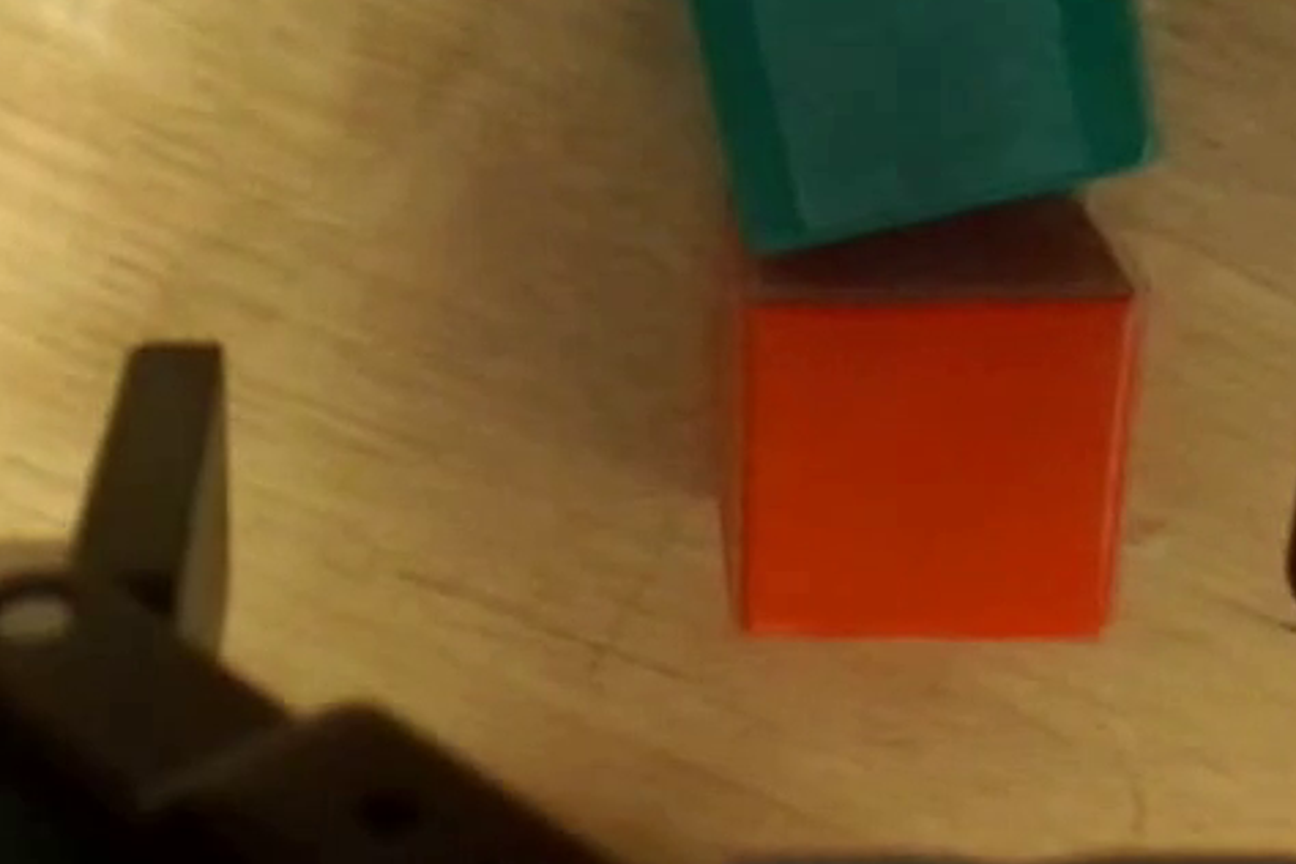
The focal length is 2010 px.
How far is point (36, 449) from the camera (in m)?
0.228
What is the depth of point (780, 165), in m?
0.179
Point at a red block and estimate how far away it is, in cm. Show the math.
Position in the image: (930, 343)
Edges: (932, 225), (932, 635)
Apparent span = 635 - 225 = 410 px
Actual span ≈ 4.0 cm
Distance from the camera = focal length × actual span / apparent span = 2010 × 4.0 / 410 = 19.6 cm
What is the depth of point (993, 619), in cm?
19.5
